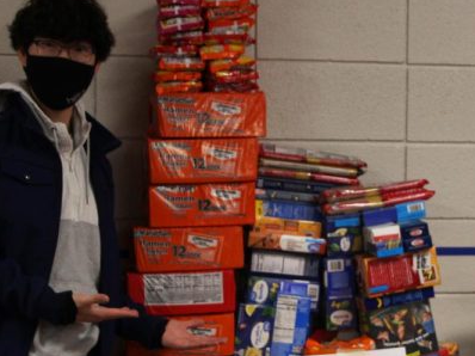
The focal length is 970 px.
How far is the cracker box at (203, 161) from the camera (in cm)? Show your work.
Endpoints: (148, 161), (259, 160)
True span ≈ 30.5 cm
Span in pixels = √((259 − 148)² + (161 − 160)²) = 111 px
Depth = focal length × true span / span in pixels = 970 × 30.5 / 111 = 266.5 cm
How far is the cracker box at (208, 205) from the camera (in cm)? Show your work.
Endpoints: (147, 206), (255, 204)
True span ≈ 29.6 cm
Span in pixels = √((255 − 147)² + (206 − 204)²) = 108 px
Depth = focal length × true span / span in pixels = 970 × 29.6 / 108 = 265.9 cm
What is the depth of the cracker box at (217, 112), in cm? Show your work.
Endpoints: (153, 114), (267, 113)
True span ≈ 31.3 cm
Span in pixels = √((267 − 153)² + (114 − 113)²) = 114 px
Depth = focal length × true span / span in pixels = 970 × 31.3 / 114 = 266.3 cm
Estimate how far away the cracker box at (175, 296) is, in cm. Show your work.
Endpoints: (128, 294), (236, 291)
True span ≈ 29.7 cm
Span in pixels = √((236 − 128)² + (294 − 291)²) = 108 px
Depth = focal length × true span / span in pixels = 970 × 29.7 / 108 = 266.8 cm
